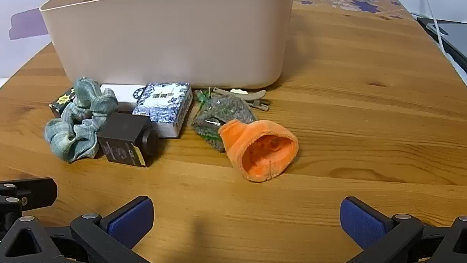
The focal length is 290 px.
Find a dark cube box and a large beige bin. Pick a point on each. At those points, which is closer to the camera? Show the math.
Dark cube box: at (124, 139), depth ≈ 22.0 cm
Large beige bin: at (175, 21), depth ≈ 24.6 cm
Comparison: 22.0 < 24.6
Closer to the camera: dark cube box
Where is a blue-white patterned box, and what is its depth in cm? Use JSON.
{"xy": [165, 107], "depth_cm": 26.3}
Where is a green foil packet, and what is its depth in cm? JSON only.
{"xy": [222, 113], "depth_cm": 24.2}
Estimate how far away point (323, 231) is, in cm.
19.5
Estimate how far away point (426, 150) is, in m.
0.25
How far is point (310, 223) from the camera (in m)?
0.20
